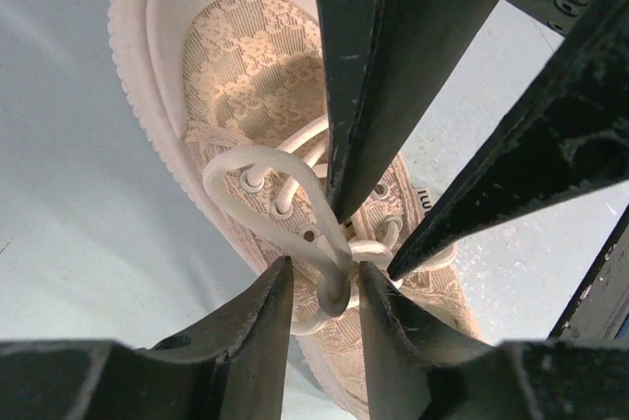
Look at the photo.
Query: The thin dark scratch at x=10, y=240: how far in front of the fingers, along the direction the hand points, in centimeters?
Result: 1.9 cm
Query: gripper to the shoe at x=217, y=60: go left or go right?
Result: left
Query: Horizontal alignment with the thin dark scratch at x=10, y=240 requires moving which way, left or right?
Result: left
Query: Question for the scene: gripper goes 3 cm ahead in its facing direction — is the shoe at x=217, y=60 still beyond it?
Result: yes
